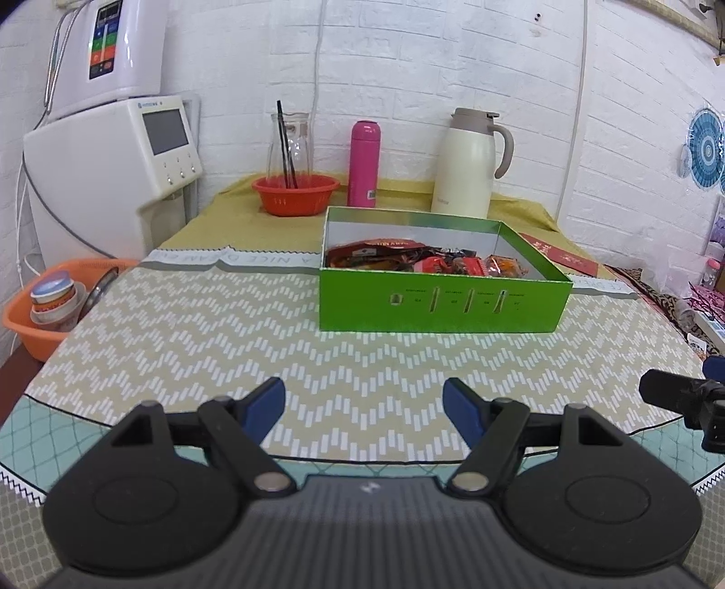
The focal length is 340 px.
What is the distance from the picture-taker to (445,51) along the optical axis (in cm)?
61.8

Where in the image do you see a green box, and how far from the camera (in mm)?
(442, 304), 333 mm

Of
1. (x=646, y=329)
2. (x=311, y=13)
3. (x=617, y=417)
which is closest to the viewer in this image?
(x=617, y=417)

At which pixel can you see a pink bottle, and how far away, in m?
(364, 164), 0.678 m

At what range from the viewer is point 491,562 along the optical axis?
0.125 feet

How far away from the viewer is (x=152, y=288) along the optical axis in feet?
1.238

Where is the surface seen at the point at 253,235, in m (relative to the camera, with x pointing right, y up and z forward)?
(-0.208, 0.114, 0.549)

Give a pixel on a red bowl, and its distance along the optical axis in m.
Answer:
[296,195], 0.612 m

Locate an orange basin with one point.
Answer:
(38, 340)

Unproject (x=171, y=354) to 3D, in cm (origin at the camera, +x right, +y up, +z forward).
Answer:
(-19.5, -5.1, 28.1)

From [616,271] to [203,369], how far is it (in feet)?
3.443

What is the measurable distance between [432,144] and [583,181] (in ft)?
1.492

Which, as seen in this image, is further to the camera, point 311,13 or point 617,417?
point 311,13

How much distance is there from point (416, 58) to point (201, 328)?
720 mm

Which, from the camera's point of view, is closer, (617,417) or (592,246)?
(617,417)

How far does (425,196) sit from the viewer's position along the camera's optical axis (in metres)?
0.795

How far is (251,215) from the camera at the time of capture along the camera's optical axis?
2.087ft

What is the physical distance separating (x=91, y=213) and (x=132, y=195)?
13.8 cm

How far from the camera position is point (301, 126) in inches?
23.68

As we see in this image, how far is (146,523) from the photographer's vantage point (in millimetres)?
39

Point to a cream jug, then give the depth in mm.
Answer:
(469, 164), 655 mm

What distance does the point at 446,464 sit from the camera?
0.714 ft
